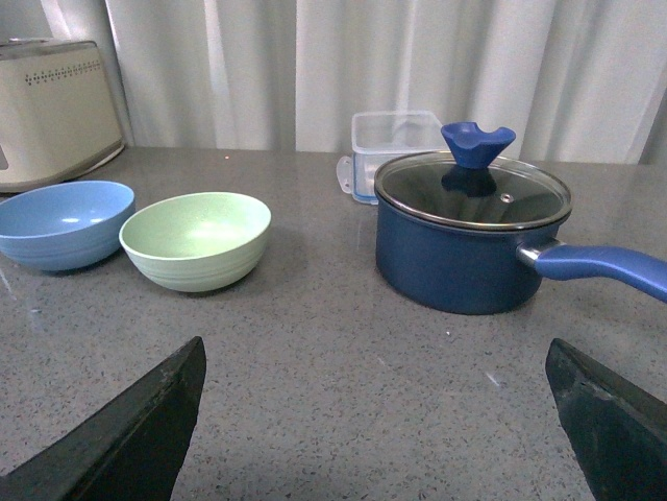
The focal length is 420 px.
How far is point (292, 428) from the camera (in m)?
0.26
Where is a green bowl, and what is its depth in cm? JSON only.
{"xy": [195, 242], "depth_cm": 44.1}
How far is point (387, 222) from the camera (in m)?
0.37
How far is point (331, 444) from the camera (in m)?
0.25
